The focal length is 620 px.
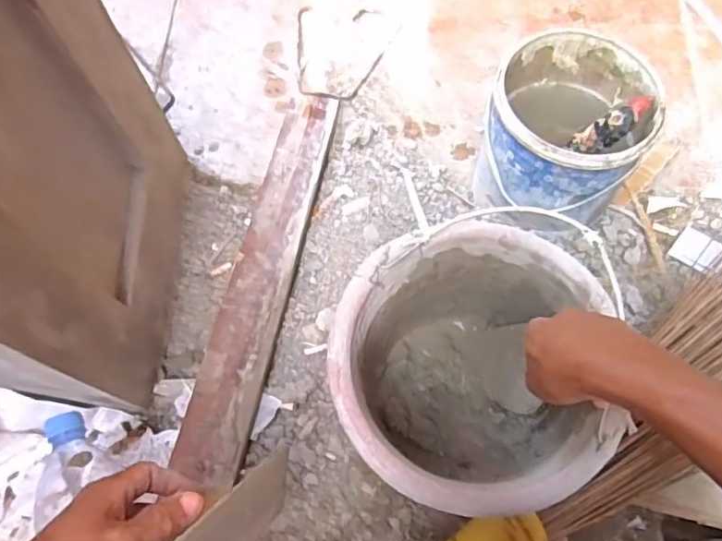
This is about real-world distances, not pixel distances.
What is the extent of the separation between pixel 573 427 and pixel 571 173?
263mm

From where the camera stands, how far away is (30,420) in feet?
2.08

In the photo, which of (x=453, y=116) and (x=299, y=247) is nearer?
(x=299, y=247)

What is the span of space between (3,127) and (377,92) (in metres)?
0.53

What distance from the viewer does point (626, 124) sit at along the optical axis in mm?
656

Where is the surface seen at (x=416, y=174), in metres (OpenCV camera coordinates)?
(0.074, -0.126, 0.813)

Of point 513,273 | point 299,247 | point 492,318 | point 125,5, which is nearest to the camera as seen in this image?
point 513,273

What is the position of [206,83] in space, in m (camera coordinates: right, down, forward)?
(-0.219, -0.267, 0.904)

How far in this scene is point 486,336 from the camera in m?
0.63

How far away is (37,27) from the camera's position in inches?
19.70

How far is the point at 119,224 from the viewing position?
0.65m

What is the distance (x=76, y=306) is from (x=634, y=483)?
51.0 centimetres

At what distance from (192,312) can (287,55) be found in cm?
40.6

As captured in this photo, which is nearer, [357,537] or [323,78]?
[357,537]

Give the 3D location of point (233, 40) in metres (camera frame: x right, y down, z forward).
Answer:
(-0.185, -0.336, 0.924)

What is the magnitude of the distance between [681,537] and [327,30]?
791 millimetres

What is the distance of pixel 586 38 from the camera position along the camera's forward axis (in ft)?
2.24

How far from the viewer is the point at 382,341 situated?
0.59m

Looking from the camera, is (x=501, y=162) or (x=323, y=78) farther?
(x=323, y=78)

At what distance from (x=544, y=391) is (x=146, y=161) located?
0.50 metres

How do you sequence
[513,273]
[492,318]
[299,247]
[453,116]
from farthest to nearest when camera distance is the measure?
[453,116] > [299,247] > [492,318] > [513,273]

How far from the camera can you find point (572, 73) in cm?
72.6

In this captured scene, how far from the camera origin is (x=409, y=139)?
853mm
